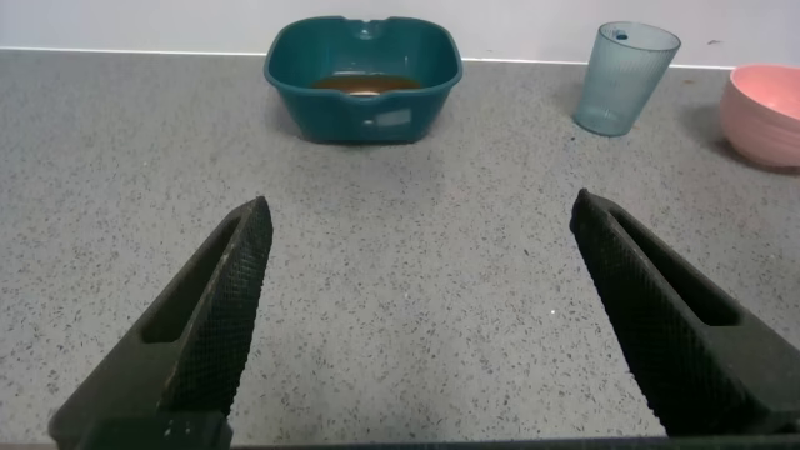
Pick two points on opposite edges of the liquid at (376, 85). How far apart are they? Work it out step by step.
Real size ≈ 14.4 cm
Opposite edges: (313, 85), (420, 85)
Size in pixels = 420 - 313 = 107 px
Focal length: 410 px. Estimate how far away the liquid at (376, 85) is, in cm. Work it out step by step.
Distance = focal length × real size / size in pixels = 410 × 14.4 / 107 = 55.2 cm
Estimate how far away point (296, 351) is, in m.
0.283
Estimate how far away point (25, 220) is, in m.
0.365
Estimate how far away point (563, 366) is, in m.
0.280
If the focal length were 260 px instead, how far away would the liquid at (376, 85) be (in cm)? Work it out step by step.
Distance = focal length × real size / size in pixels = 260 × 14.4 / 107 = 35.0 cm
